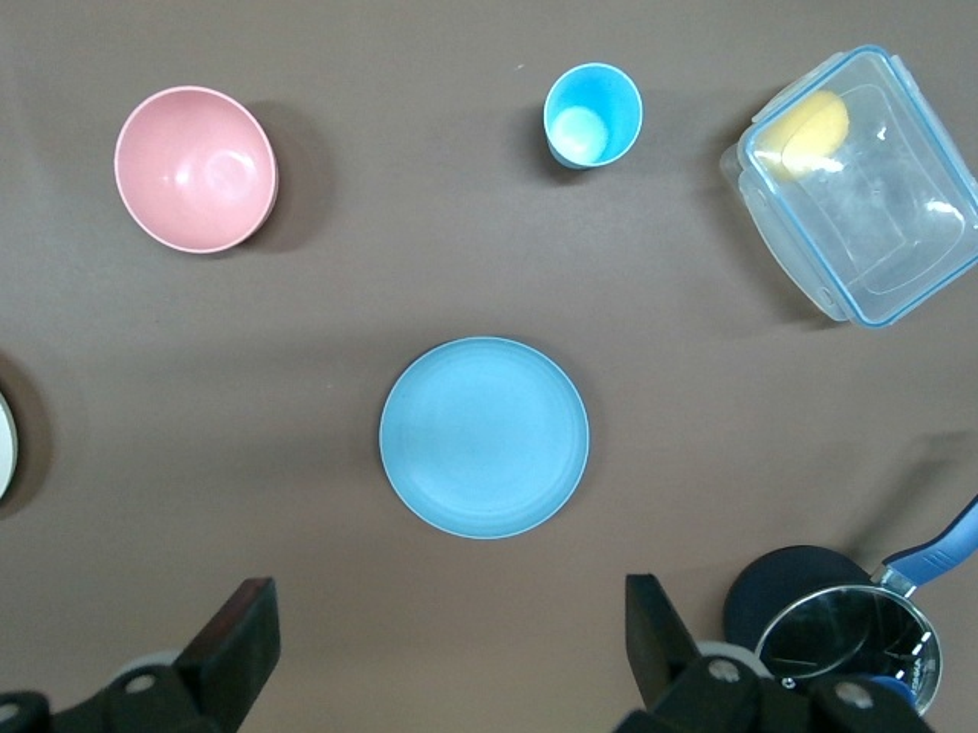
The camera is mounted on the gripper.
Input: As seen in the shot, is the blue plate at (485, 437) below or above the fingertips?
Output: above
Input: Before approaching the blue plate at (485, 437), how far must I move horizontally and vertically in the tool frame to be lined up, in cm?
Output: 0.7 centimeters to the right / 5.7 centimeters down
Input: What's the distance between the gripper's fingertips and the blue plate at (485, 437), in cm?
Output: 42.4 centimeters
